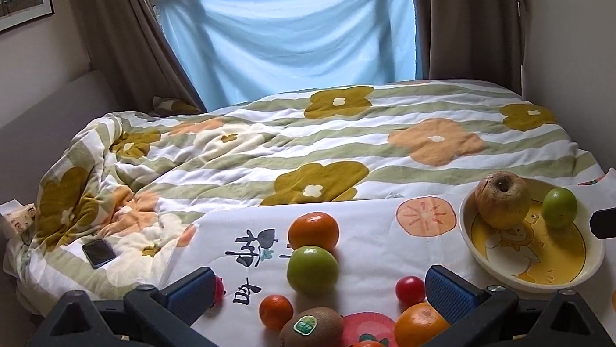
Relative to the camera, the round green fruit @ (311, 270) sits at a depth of 34cm.
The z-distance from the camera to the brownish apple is 35cm.
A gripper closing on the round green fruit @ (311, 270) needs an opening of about 5cm.
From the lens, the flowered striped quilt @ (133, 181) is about 103cm away.
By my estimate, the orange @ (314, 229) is 39cm from the camera.
